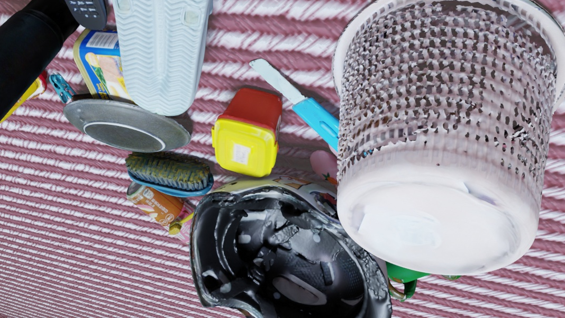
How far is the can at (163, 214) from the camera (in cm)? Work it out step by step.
Opposite edges: (127, 190), (191, 224)
True span parallel to the image plane ≈ 12.7 cm
Span in the image = √((191 − 127)² + (224 − 190)²) = 72 px
Focal length ≈ 490 px
Depth = focal length × true span ÷ span in the image = 490 × 12.7 ÷ 72 = 86.4 cm
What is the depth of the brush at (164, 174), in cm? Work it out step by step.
Opposite edges: (125, 164), (213, 180)
True span parallel to the image plane ≈ 14.0 cm
Span in the image = √((213 − 125)² + (180 − 164)²) = 89 px
Depth = focal length × true span ÷ span in the image = 490 × 14.0 ÷ 89 = 77.1 cm
